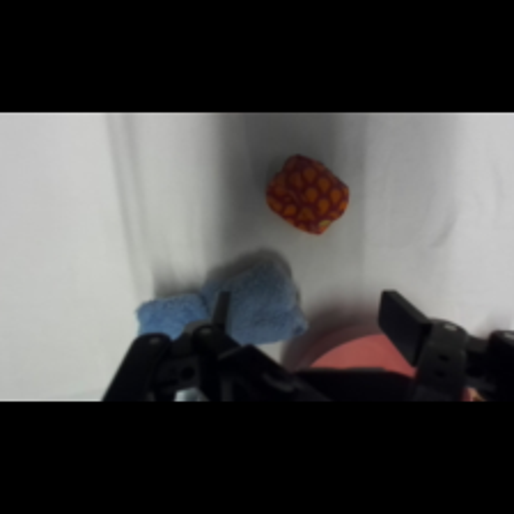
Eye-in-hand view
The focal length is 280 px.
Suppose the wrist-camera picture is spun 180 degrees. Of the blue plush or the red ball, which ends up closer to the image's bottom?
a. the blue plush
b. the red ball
b.

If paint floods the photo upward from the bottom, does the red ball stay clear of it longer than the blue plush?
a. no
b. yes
b.

